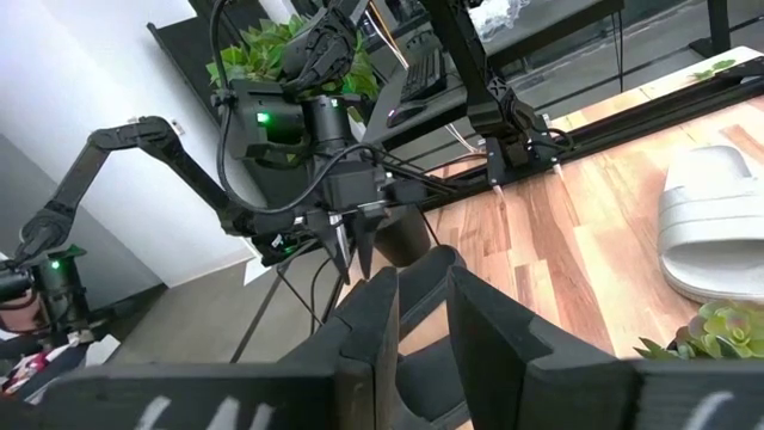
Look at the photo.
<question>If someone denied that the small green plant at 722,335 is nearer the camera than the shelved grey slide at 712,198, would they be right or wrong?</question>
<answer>Wrong.</answer>
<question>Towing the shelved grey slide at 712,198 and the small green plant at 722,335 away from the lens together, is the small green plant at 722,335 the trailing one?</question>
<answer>Yes.</answer>
